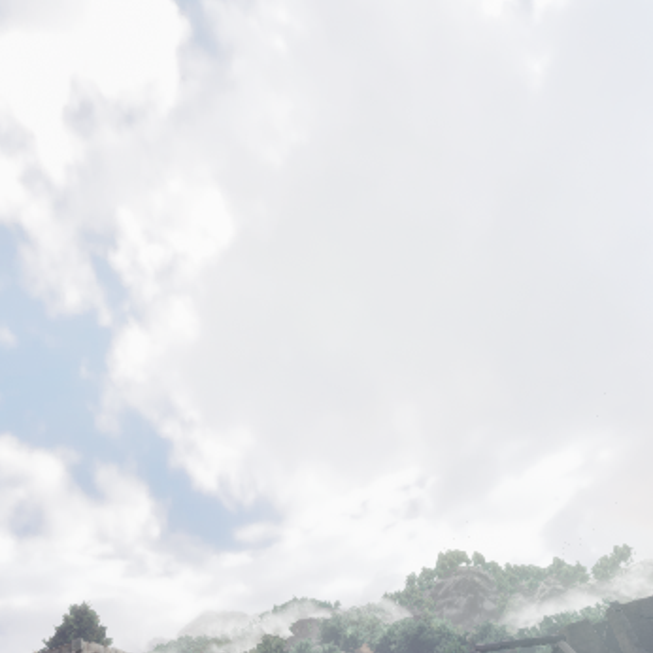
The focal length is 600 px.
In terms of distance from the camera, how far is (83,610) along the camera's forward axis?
55.2 meters

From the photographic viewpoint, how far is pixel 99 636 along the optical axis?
52754 millimetres

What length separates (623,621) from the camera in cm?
3383

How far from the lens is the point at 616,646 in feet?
149
